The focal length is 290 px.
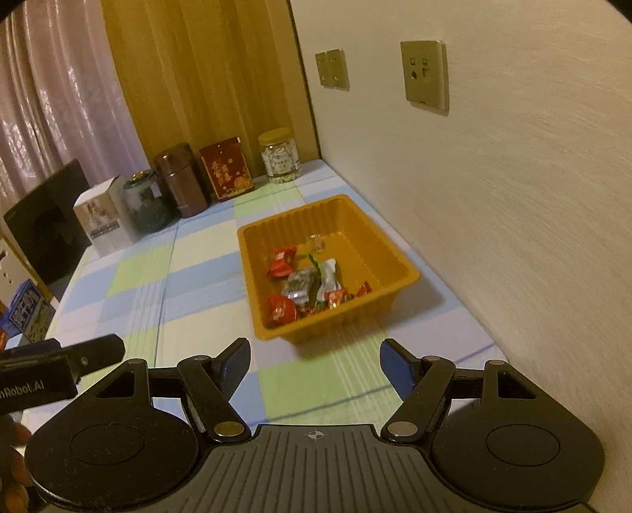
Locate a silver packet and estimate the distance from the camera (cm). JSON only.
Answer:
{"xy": [299, 287], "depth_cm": 42.1}

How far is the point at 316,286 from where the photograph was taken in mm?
436

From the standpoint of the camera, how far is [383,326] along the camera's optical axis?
1.249ft

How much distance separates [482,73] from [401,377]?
0.900 feet

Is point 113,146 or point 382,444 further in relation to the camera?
point 113,146

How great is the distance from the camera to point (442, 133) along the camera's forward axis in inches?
11.82

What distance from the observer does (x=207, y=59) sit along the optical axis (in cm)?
59.8

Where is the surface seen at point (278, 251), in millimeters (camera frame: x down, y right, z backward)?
(-40, -63, -523)

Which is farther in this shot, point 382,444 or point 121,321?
point 121,321

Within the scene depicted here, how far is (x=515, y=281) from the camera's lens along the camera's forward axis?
0.265 meters

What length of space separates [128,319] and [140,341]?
82 millimetres

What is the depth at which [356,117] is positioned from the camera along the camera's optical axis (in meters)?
0.518

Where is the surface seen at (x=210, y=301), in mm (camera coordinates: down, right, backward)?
(48, -178, -487)

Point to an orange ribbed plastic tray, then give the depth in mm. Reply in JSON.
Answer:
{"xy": [391, 252], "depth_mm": 397}

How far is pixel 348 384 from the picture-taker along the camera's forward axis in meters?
0.328

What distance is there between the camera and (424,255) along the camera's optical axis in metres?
0.455

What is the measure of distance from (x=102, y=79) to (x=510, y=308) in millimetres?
1899

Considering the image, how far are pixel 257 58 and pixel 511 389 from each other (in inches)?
34.04

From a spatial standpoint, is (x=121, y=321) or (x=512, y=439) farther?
(x=121, y=321)
